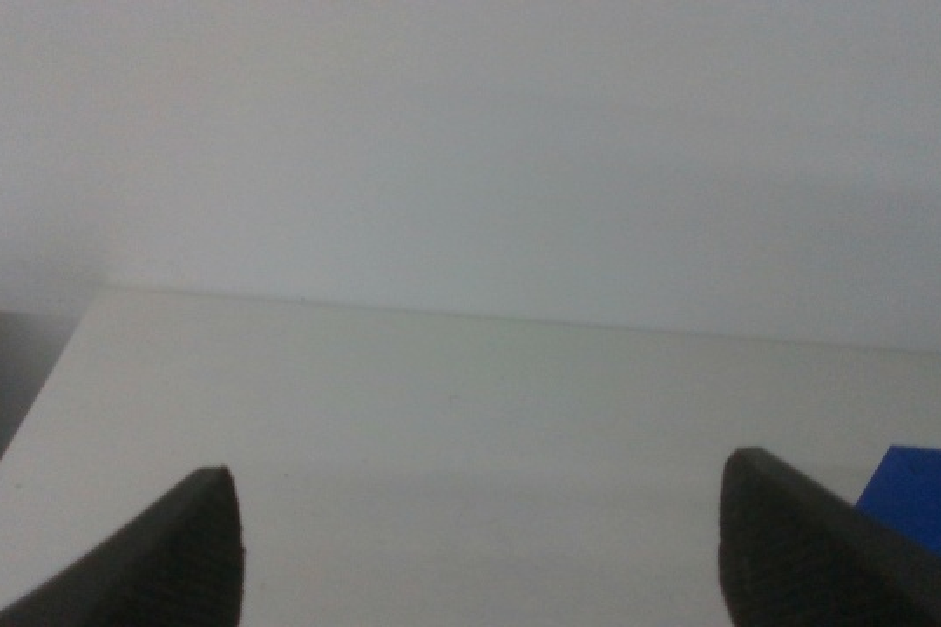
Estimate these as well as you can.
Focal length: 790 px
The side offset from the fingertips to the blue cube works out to 8 inches to the right.
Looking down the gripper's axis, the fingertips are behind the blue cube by 8 inches.
